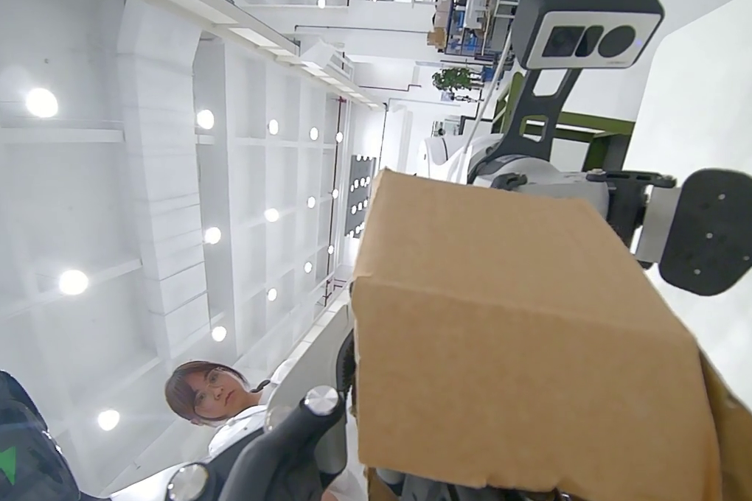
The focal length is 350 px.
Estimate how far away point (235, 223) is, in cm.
502.8
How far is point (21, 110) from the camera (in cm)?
287.0
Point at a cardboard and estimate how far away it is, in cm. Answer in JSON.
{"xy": [520, 353], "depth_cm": 6.8}
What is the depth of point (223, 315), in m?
5.22
